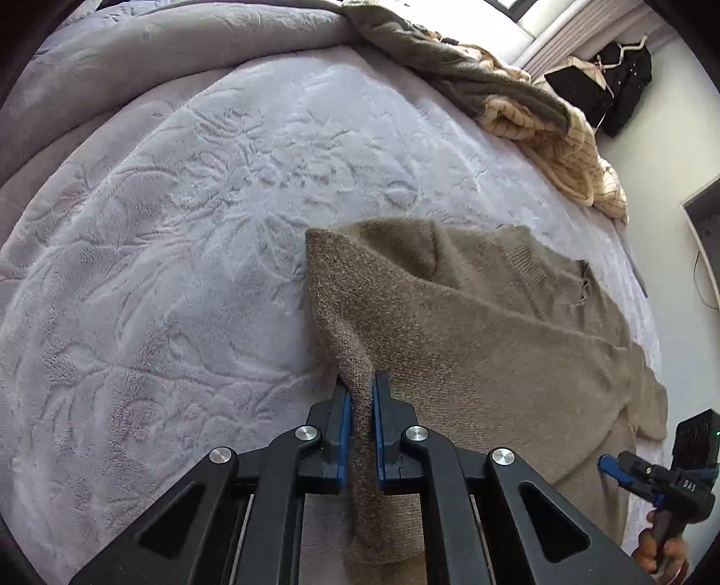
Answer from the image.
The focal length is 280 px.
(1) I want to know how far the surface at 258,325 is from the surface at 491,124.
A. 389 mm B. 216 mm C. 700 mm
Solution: A. 389 mm
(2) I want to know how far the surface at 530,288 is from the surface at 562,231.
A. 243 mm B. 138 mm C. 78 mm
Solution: B. 138 mm
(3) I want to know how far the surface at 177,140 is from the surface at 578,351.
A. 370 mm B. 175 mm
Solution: A. 370 mm
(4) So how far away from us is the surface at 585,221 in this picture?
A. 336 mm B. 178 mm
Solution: A. 336 mm
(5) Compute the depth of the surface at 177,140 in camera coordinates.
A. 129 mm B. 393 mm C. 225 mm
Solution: A. 129 mm
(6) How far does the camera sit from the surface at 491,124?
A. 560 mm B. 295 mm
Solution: B. 295 mm
